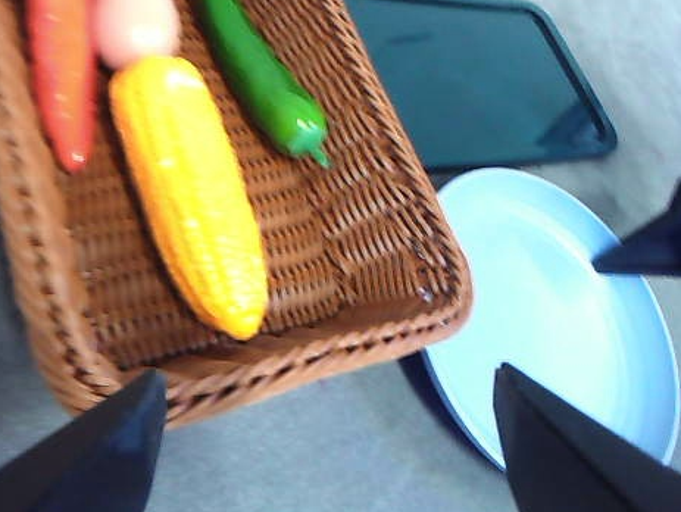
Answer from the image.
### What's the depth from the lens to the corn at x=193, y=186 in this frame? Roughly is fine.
Roughly 0.28 m

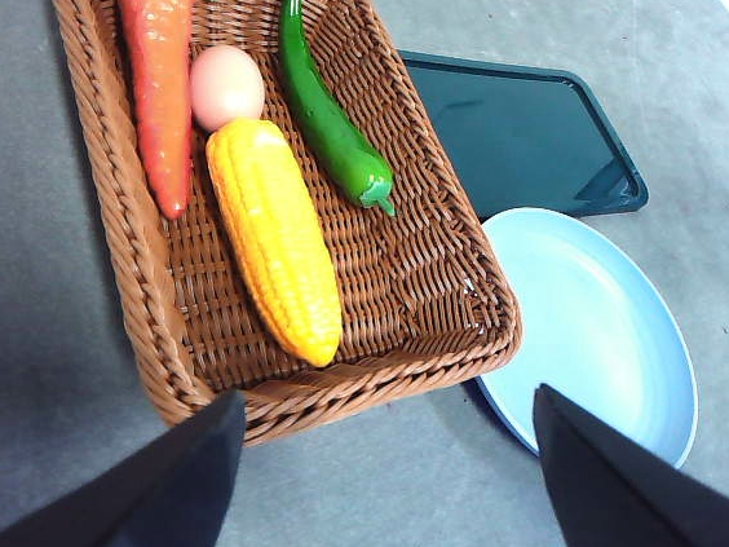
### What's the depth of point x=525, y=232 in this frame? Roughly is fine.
Roughly 0.43 m

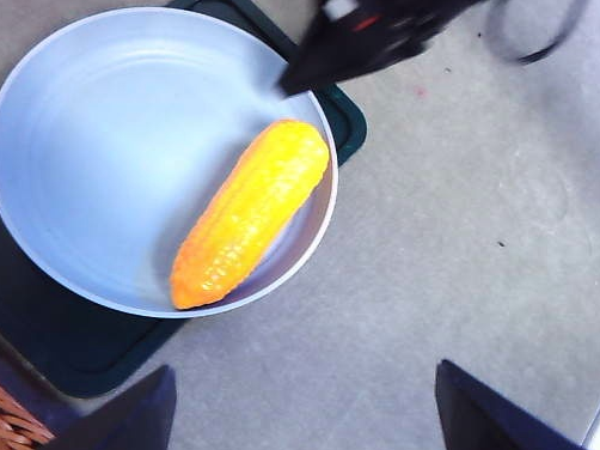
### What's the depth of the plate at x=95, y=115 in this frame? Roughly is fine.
Roughly 0.35 m

